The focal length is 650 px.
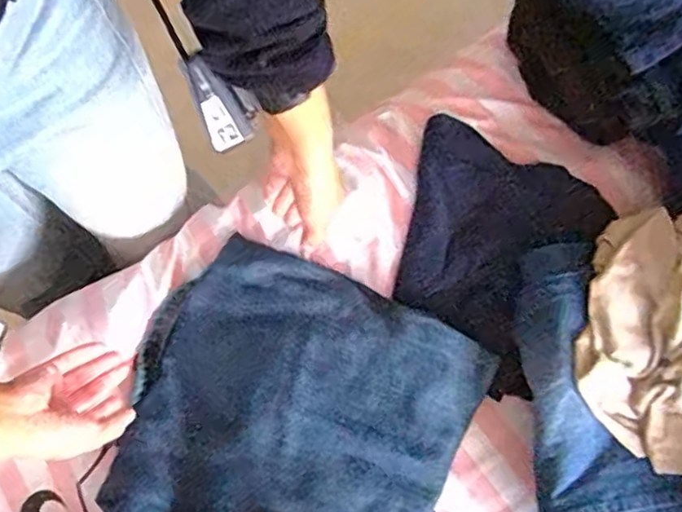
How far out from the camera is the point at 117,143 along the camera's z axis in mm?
619

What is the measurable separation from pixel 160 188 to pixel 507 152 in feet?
1.167

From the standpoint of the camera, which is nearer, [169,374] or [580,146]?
[169,374]

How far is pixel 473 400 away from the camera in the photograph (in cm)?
60.6

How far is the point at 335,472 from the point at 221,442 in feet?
0.347

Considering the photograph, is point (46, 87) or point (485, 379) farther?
point (485, 379)

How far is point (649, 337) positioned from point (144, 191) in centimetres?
49.3

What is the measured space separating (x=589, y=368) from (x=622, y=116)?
0.750 feet

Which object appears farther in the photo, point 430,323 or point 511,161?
point 511,161

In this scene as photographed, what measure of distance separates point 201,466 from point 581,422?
0.333 m

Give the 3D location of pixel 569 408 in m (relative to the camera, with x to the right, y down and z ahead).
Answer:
(0.195, 0.132, 0.561)

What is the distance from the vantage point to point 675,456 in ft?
1.829

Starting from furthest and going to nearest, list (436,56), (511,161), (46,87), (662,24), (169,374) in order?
(436,56)
(511,161)
(169,374)
(662,24)
(46,87)

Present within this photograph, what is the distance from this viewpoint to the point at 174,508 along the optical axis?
0.550 metres

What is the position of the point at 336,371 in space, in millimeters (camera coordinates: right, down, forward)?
(-5, 107, 595)

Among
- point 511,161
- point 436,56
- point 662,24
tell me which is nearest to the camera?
point 662,24

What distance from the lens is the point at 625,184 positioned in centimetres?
66.5

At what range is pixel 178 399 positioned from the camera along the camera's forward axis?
59.5 centimetres

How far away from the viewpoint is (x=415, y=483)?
56.8 centimetres

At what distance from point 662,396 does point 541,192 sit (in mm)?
220

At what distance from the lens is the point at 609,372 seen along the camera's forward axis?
558 millimetres

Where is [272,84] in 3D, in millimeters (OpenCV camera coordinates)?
(-47, -114, 451)

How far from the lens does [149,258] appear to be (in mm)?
661
